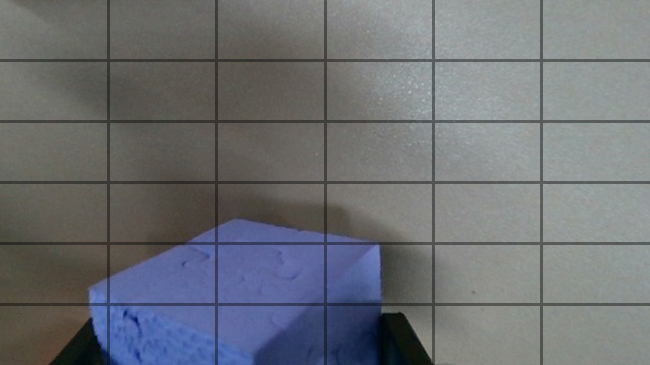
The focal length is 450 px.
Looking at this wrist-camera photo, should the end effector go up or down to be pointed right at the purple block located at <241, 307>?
up
